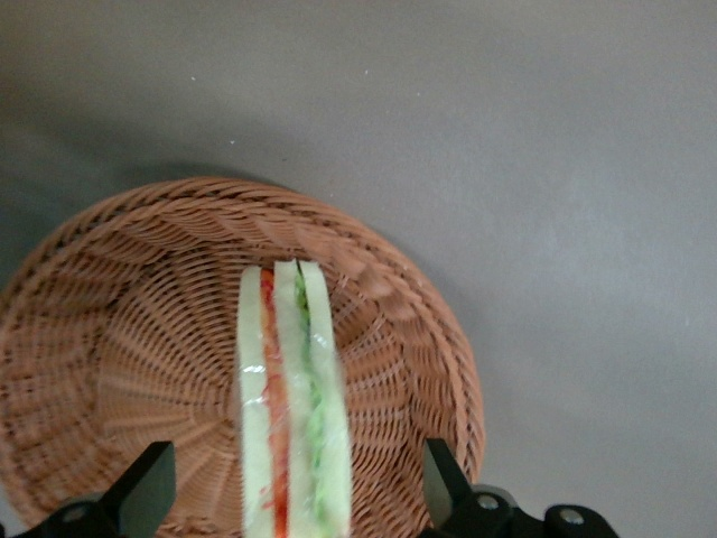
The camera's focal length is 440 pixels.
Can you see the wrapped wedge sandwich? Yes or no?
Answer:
Yes
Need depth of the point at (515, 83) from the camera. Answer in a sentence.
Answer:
The camera is separated from the point at (515, 83) by 25.3cm.
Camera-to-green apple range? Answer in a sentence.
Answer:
The camera can't see the green apple from here.
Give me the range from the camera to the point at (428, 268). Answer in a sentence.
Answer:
The point at (428, 268) lies at roughly 27.6cm from the camera.
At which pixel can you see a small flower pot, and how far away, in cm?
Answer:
I can't tell, because I don't see any small flower pot.
